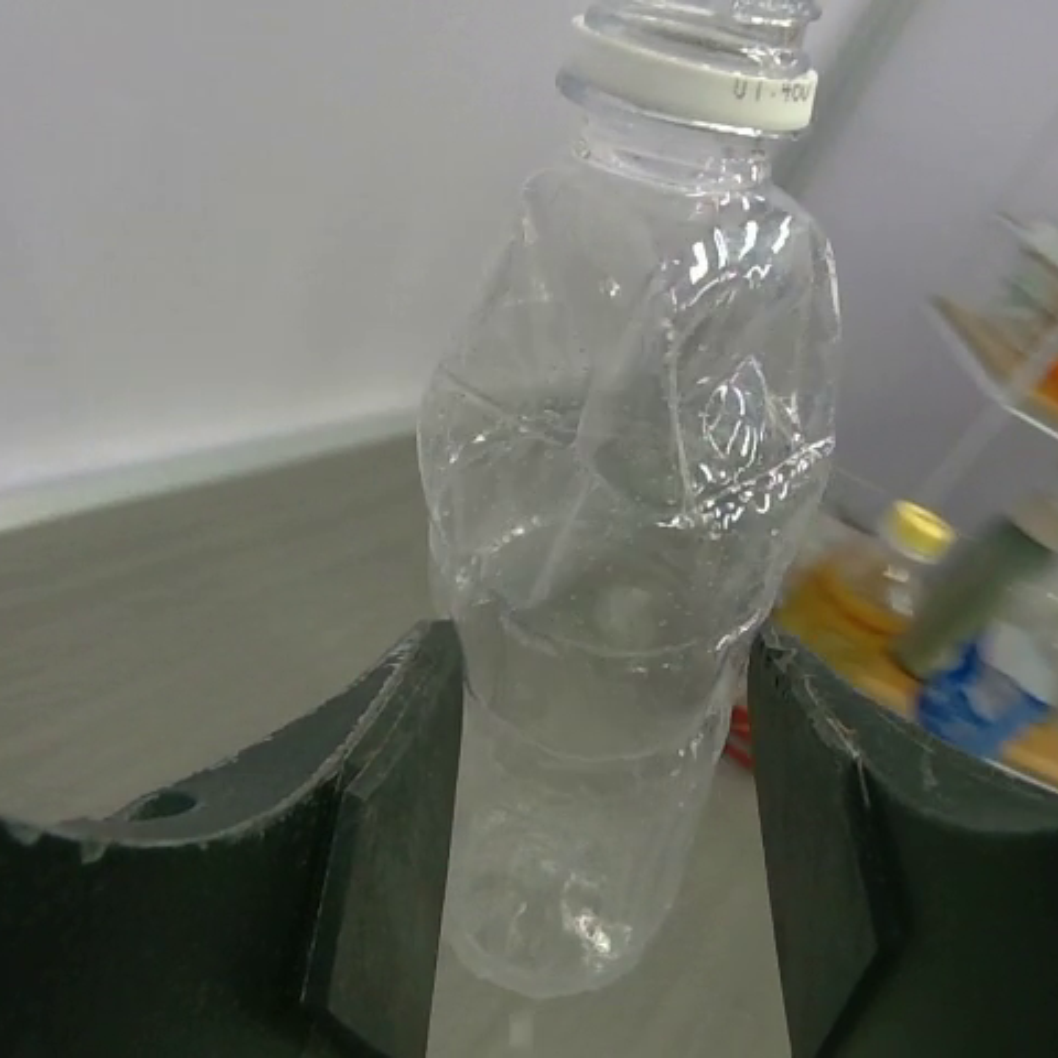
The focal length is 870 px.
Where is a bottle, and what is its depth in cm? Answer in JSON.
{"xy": [627, 424], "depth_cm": 12.0}
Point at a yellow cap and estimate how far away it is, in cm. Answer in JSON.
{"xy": [915, 530], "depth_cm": 46.5}
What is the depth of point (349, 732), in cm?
9.3
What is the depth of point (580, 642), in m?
0.133
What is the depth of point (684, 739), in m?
0.150
